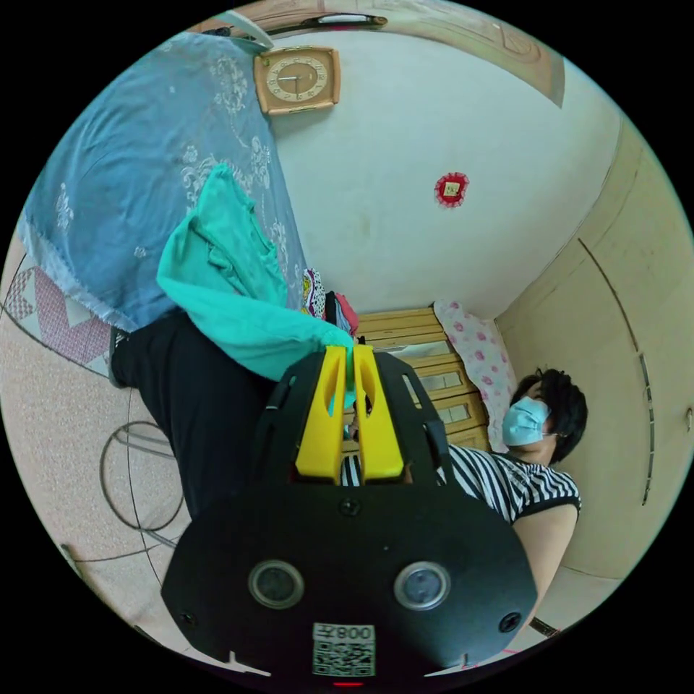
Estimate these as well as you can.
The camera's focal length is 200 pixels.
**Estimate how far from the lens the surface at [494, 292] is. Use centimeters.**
252.1 centimeters.

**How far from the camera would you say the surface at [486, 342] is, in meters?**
2.428 meters.

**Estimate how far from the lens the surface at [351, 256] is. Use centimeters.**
181.6 centimeters.

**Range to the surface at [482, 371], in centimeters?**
222.9 centimeters.

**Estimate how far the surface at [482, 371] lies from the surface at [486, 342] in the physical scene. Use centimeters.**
47.4 centimeters.

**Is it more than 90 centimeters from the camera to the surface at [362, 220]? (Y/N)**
Y.

